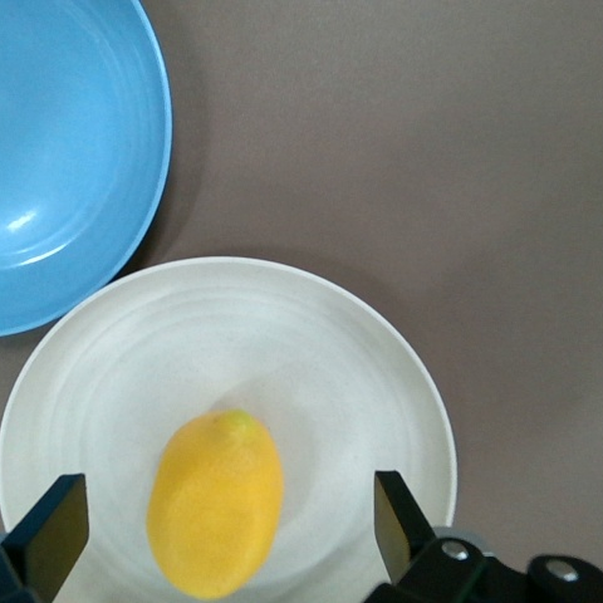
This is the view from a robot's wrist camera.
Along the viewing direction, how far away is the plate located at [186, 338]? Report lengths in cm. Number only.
24.9
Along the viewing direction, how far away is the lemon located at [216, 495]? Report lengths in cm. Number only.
21.1
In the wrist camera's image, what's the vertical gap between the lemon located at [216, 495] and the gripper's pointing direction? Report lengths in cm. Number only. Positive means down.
+2.9
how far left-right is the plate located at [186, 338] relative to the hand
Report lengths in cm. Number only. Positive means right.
-2.7
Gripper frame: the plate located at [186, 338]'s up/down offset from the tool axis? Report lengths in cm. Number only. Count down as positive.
-3.2
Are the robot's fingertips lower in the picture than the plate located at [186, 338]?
yes
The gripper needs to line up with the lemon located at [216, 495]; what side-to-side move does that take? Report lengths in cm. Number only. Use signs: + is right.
-0.9
